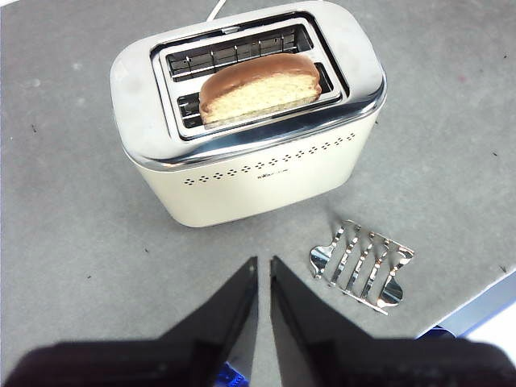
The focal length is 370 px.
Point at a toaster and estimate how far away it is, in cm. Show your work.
Location: (239, 168)
Opposite edges: (124, 144), (386, 79)
Apparent size = √((386 − 124)² + (144 − 79)²) = 270 px
Real size ≈ 23.8 cm
Depth = focal length × real size / apparent size = 370 × 23.8 / 270 = 32.6 cm
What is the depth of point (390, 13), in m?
0.61
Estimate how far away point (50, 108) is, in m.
0.55
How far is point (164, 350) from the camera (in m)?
0.06
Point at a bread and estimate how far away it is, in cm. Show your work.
Location: (259, 86)
Opposite edges: (200, 100), (318, 72)
Apparent size = √((318 − 200)² + (100 − 72)²) = 121 px
Real size ≈ 9.9 cm
Depth = focal length × real size / apparent size = 370 × 9.9 / 121 = 30.3 cm
